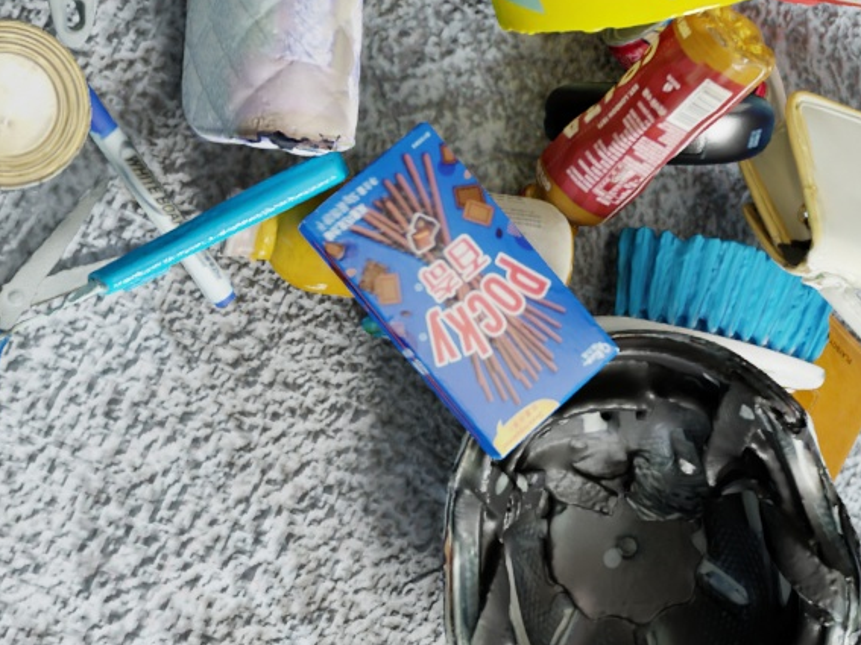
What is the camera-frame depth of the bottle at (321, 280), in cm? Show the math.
Edge pixels: (222, 247), (574, 242)
Physical span across the line of sight ≈ 19.2 cm
Apparent span = √((574 - 222)² + (247 - 242)²) = 352 px
Focal length ≈ 1390 px
Depth = focal length × physical span / apparent span = 1390 × 19.2 / 352 = 75.8 cm
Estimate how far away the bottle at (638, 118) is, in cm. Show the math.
Edge pixels: (548, 202), (751, 20)
Physical span across the line of sight ≈ 15.4 cm
Apparent span = √((751 - 548)² + (202 - 20)²) = 273 px
Depth = focal length × physical span / apparent span = 1390 × 15.4 / 273 = 78.4 cm
